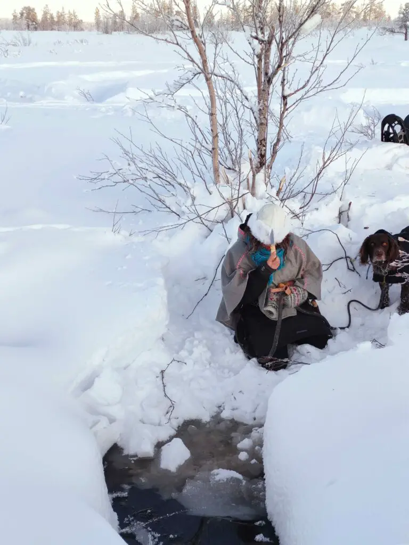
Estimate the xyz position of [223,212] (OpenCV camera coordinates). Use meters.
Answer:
(0.20, -0.63, 4.50)

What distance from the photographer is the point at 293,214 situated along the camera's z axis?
14.0ft

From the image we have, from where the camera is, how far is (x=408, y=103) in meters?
8.79

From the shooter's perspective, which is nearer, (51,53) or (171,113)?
(171,113)

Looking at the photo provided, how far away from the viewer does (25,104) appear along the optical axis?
8.93 metres

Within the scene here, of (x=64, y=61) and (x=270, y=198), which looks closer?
(x=270, y=198)

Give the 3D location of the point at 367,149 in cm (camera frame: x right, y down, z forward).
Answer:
(205, -154, 544)

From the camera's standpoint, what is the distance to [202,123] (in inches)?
293

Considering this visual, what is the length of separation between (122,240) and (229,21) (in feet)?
11.1

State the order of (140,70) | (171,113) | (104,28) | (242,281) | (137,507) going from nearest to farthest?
(137,507) < (242,281) < (171,113) < (140,70) < (104,28)

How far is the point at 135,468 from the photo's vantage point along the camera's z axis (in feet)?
8.29

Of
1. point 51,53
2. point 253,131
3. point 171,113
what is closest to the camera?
point 253,131

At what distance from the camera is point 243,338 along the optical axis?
3.32 meters

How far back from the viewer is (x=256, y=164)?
15.2ft

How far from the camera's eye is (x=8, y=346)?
8.52 feet

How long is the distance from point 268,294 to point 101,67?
11761mm

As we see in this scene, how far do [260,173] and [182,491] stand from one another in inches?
126

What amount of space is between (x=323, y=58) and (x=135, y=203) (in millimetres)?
2426

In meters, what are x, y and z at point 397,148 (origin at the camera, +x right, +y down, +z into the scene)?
(2.43, -1.57, 5.46)

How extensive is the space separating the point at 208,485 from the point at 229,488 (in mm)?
116

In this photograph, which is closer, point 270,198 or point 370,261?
point 370,261

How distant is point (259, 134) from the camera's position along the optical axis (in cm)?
437

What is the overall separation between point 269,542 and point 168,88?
3837 mm
